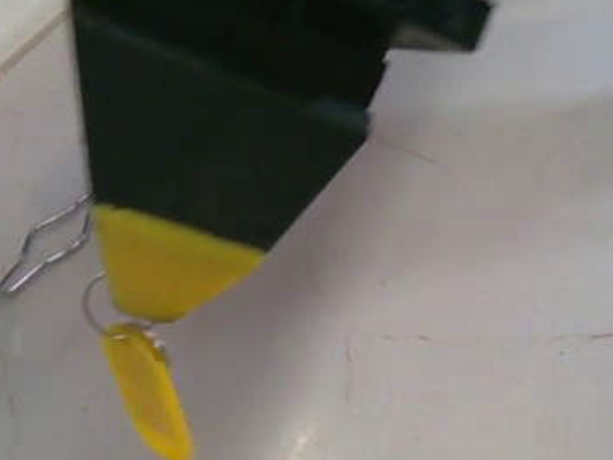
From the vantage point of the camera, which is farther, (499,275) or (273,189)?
(499,275)

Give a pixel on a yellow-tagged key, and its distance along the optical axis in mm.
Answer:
[150,392], 174 mm

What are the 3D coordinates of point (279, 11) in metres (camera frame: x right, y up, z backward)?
(-0.005, 0.038, -0.126)

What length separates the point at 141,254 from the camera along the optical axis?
0.459ft

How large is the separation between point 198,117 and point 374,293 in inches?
8.48

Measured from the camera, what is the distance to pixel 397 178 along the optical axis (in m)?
0.39

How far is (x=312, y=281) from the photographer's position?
0.35 m

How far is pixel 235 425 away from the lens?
29.7 cm

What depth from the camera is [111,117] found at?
128mm

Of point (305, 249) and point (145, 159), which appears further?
point (305, 249)

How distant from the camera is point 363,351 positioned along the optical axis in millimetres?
306

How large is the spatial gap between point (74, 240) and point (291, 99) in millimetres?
347

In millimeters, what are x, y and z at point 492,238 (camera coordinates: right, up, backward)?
(90, -4, -335)

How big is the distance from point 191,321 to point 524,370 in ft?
0.56

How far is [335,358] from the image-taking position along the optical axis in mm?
309

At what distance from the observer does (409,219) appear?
1.196 ft

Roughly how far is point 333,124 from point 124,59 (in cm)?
3.9

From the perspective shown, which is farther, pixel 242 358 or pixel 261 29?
pixel 242 358
